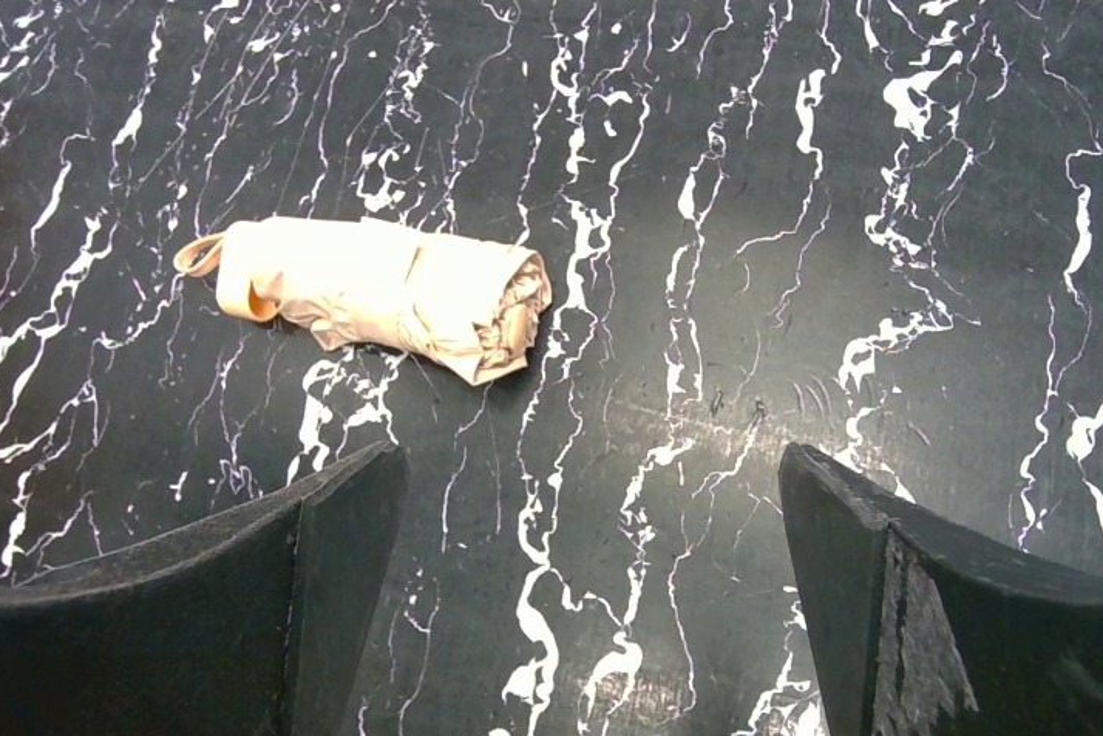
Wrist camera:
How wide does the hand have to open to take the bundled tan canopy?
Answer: roughly 0.063 m
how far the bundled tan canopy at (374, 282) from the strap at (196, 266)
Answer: Best guess: 0.144 m.
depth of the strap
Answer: Looks like 0.383 m.
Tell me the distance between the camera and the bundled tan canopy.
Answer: Around 0.318 m.
